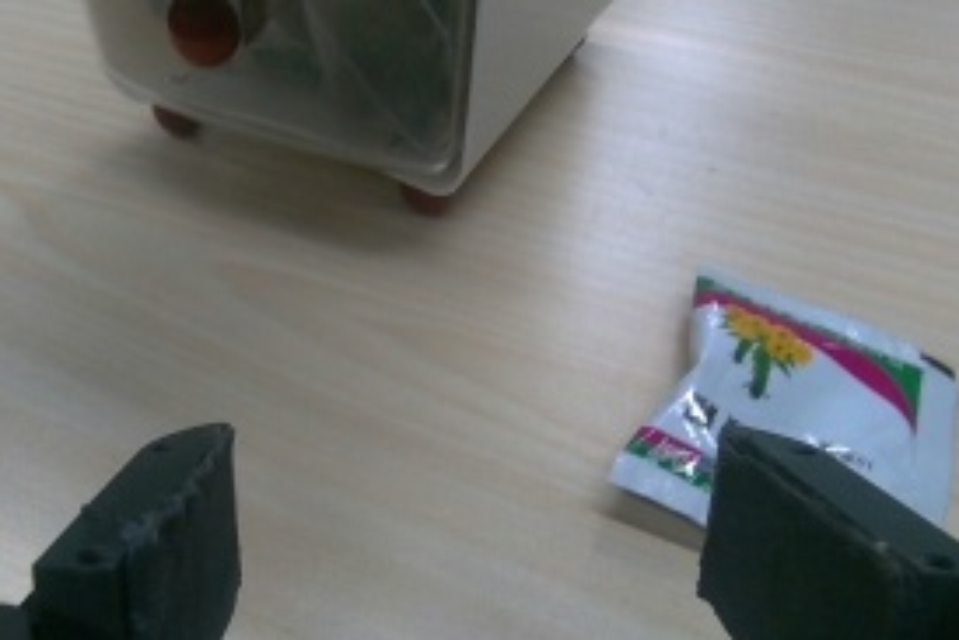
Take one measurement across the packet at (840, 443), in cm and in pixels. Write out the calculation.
True span ≈ 6.6 cm
Edges: (679, 386), (949, 483)
Apparent span = √((949 - 679)² + (483 - 386)²) = 287 px
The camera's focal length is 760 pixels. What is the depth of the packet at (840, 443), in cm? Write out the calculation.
Distance from the camera = focal length × true span / apparent span = 760 × 6.6 / 287 = 17.5 cm
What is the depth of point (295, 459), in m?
0.170
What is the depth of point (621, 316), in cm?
20.3
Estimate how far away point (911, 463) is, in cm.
16.9
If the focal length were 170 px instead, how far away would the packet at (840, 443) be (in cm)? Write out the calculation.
Distance from the camera = focal length × true span / apparent span = 170 × 6.6 / 287 = 3.9 cm
